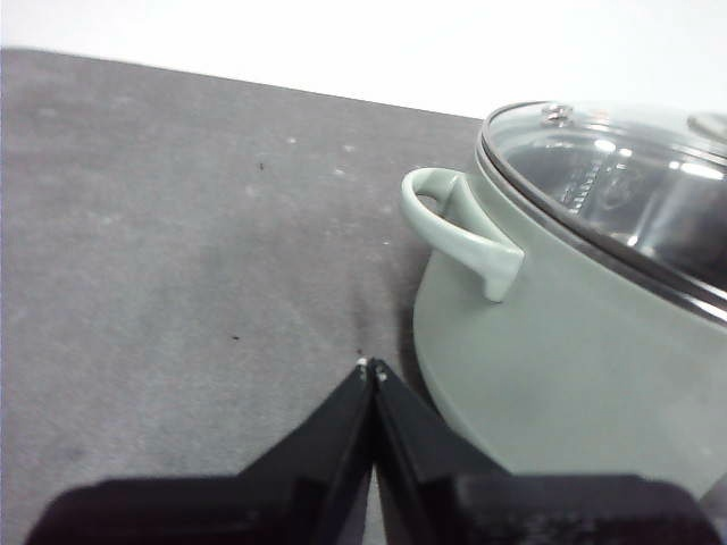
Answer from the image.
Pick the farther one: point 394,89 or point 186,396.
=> Point 394,89
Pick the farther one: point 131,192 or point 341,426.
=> Point 131,192
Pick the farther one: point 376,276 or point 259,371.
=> Point 376,276
